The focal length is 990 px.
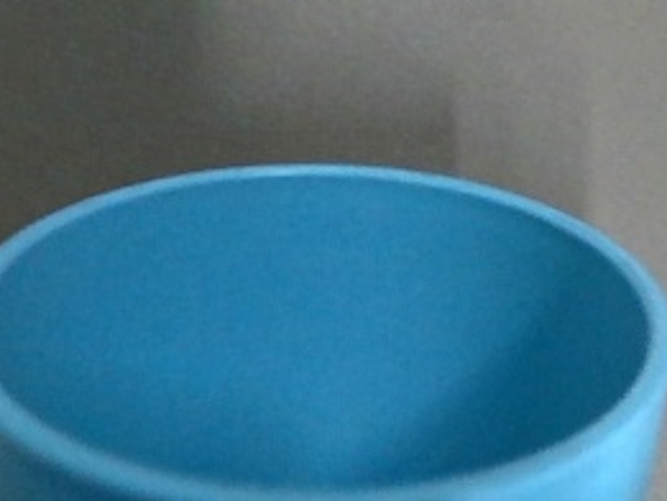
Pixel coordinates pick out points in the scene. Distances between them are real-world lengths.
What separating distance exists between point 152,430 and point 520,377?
52mm

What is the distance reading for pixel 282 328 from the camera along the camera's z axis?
0.148 meters

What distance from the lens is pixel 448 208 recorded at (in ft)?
0.461

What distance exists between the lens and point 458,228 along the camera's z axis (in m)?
0.141

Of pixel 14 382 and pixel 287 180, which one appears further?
pixel 287 180

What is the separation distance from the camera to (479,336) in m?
0.143

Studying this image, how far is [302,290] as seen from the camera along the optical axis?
147 mm

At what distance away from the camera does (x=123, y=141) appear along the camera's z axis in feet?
0.505

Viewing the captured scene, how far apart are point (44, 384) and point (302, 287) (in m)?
0.039

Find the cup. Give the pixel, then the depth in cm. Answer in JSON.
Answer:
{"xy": [318, 456], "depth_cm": 15.1}

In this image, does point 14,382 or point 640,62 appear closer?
point 14,382

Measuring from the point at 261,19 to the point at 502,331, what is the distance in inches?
2.37

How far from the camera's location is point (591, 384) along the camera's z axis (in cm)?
13.3

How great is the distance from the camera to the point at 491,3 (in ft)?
0.516

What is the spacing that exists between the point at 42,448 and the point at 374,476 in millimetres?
70

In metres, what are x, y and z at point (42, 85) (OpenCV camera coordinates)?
(-0.044, -0.025, 0.152)

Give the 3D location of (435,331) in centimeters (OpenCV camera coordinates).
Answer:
(1.5, 1.1, 14.5)

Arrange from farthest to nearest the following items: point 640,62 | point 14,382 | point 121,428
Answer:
point 640,62
point 121,428
point 14,382
